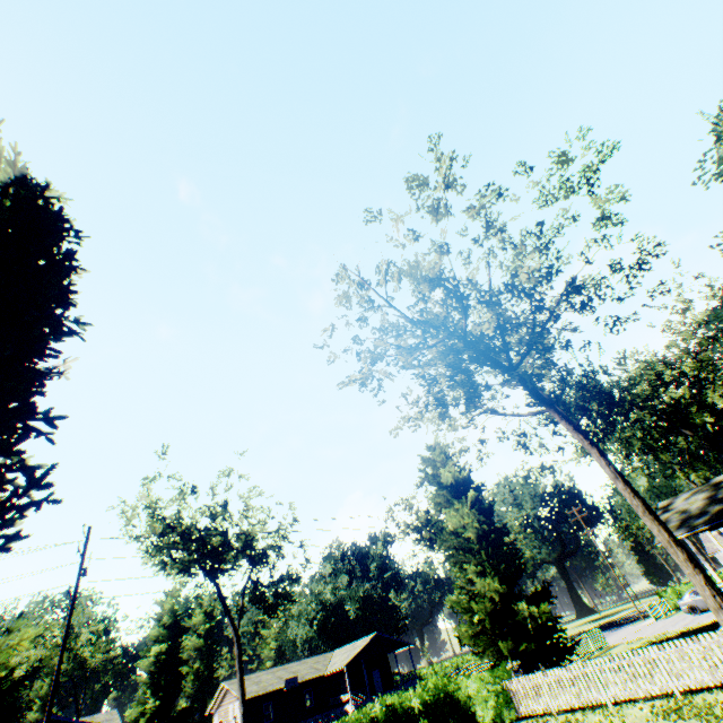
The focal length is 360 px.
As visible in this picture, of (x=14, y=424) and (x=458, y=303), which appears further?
(x=458, y=303)

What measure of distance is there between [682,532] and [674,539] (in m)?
7.52

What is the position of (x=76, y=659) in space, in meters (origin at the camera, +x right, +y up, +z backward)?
(-56.12, -58.57, -71.12)

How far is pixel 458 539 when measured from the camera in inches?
1009

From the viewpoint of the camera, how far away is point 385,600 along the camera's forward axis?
214 feet

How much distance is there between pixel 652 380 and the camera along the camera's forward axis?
126ft

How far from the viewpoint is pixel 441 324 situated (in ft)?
61.6

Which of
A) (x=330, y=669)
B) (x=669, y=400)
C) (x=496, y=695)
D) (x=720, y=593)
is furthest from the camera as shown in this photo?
(x=330, y=669)

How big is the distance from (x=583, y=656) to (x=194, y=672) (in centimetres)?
7180

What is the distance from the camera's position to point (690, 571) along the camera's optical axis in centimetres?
1353

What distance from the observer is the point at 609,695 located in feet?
44.5

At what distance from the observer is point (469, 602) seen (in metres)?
23.7

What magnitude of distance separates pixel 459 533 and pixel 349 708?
30.8 meters

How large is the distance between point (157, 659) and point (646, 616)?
2871 inches

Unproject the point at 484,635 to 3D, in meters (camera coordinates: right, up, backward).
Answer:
(7.55, -16.87, -22.27)

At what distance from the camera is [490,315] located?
52.6 ft

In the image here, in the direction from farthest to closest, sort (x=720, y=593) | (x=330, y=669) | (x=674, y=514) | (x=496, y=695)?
(x=330, y=669), (x=674, y=514), (x=496, y=695), (x=720, y=593)

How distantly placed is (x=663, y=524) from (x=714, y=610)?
2.86m

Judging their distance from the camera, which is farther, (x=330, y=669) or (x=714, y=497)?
(x=330, y=669)

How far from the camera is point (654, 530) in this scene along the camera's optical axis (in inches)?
573

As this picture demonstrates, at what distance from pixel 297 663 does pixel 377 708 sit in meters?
40.4

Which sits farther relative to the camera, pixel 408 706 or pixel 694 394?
pixel 694 394

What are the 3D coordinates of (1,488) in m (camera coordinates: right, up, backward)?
(-7.74, -2.73, -7.78)
